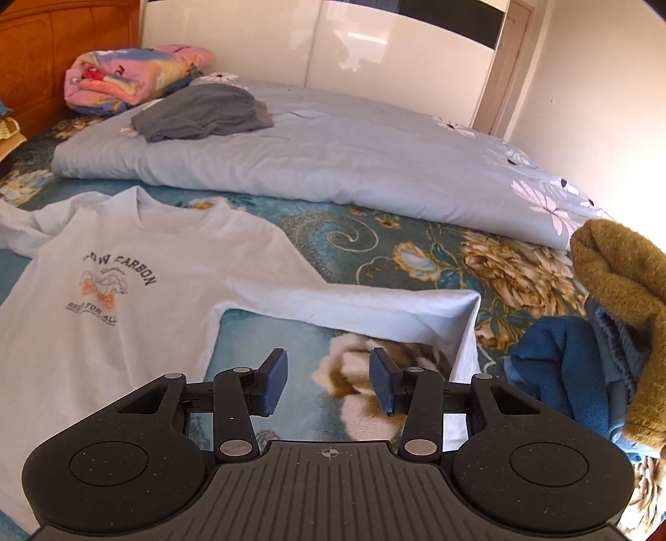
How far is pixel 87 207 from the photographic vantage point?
0.377m

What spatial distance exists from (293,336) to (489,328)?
241 mm

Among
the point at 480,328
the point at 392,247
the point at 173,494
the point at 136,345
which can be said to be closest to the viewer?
the point at 173,494

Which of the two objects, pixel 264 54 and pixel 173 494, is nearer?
pixel 173 494

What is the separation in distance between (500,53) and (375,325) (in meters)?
3.663

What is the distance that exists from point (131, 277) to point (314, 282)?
0.704 feet

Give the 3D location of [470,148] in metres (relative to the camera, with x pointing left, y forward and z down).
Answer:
(-0.463, 0.877, -0.448)

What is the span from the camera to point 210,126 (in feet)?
1.787

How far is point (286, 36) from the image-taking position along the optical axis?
4.205ft

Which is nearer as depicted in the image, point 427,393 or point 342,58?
point 427,393

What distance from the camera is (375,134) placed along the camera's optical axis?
0.681 m

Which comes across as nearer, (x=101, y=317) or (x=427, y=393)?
(x=427, y=393)

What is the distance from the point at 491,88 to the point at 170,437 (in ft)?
12.433

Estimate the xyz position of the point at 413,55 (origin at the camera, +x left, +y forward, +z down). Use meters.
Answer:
(-0.467, 1.342, -1.283)

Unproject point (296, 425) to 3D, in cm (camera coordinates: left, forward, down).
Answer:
(2.7, 23.3, 11.3)

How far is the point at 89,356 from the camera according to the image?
22.8 cm

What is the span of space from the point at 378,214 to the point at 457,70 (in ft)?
5.129

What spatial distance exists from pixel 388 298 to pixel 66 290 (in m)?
0.368

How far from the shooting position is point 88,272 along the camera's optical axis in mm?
292

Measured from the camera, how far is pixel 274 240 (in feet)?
1.268

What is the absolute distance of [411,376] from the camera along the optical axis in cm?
9.5

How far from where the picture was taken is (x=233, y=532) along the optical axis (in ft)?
0.115

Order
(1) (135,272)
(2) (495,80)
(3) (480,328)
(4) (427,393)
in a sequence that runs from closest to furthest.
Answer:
1. (4) (427,393)
2. (1) (135,272)
3. (3) (480,328)
4. (2) (495,80)
